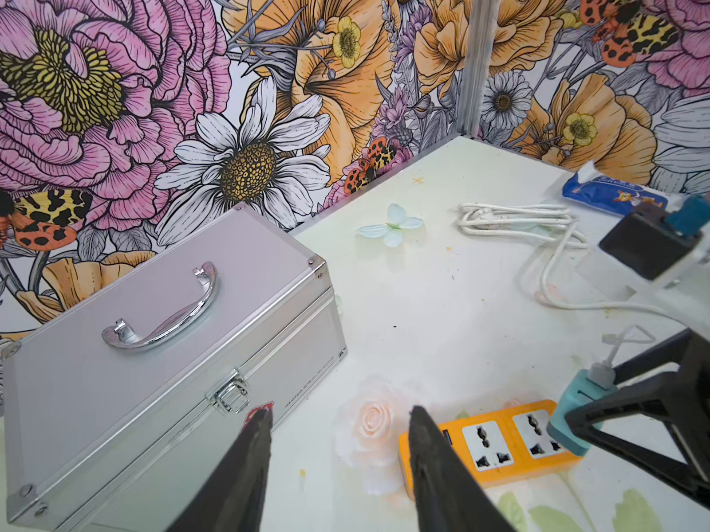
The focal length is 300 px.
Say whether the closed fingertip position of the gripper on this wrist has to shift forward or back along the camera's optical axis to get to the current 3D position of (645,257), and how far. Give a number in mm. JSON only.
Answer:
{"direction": "forward", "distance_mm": 84}

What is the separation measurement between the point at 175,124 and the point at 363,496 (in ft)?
1.525

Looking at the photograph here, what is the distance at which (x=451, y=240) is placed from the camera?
511 millimetres

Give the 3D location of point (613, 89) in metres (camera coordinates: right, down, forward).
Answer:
(0.465, -0.298, 0.550)

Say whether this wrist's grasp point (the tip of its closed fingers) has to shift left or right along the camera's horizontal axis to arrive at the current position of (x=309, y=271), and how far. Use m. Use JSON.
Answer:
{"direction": "left", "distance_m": 0.039}

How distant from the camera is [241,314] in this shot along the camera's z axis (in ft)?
0.805

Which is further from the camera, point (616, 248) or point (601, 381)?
point (601, 381)

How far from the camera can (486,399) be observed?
0.341 m

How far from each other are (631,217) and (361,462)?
0.295 m

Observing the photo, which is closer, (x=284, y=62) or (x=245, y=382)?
(x=245, y=382)

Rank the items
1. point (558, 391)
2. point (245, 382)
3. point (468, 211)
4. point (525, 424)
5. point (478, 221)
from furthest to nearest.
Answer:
point (468, 211), point (478, 221), point (558, 391), point (525, 424), point (245, 382)

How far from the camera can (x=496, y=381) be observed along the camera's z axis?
1.156ft

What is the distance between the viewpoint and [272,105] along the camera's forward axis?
45.5 cm

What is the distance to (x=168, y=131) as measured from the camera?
380 mm

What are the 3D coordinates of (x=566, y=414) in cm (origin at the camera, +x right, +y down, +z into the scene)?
(16.4, 10.8, 24.3)

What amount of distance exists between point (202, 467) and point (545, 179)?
2.241ft

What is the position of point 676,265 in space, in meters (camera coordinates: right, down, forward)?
(0.176, 0.000, 0.172)

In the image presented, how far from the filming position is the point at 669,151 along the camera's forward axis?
537 mm

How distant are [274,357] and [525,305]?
1.094 feet

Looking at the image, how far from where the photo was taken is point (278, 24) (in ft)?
1.331

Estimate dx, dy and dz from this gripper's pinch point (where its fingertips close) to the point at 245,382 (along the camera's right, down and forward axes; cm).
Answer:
(-9.2, 4.7, 16.3)

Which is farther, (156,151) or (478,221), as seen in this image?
(478,221)

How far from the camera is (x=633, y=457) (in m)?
0.202

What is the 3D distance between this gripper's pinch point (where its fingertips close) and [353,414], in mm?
269

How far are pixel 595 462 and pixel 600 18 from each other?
63.8 centimetres

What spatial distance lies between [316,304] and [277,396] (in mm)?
102

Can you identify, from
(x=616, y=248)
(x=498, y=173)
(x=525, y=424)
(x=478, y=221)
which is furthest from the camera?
(x=498, y=173)
